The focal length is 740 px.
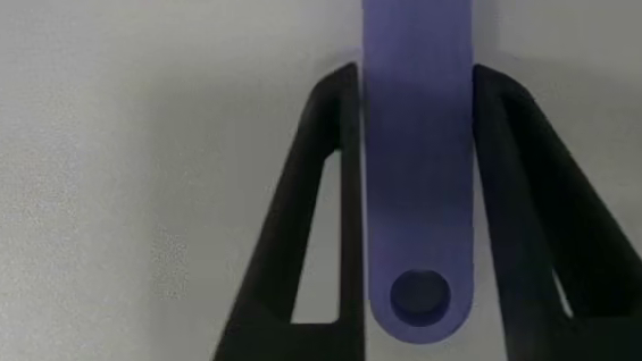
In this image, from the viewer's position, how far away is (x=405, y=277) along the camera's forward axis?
0.121 m

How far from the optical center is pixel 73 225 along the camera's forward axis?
0.137 meters

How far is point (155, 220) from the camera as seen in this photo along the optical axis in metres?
0.135

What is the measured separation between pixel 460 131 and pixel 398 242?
0.067 ft

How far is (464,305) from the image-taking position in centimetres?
11.9

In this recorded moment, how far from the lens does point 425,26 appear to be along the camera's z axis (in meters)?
0.114

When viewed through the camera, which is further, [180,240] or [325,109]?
[180,240]

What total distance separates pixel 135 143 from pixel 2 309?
0.132 feet

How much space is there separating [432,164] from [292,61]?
3.1cm

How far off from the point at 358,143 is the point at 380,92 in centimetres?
1.2

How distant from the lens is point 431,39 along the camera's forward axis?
0.374 ft

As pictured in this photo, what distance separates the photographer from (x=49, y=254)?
5.44 inches

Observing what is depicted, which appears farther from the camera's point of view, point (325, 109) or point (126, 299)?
point (126, 299)

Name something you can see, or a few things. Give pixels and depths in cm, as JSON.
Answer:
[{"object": "purple strip", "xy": [417, 58], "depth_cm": 11.5}]

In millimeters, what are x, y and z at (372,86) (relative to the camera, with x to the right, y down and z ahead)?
(8, -15, 116)

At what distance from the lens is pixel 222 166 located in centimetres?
13.2

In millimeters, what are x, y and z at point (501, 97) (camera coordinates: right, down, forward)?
(28, -13, 111)
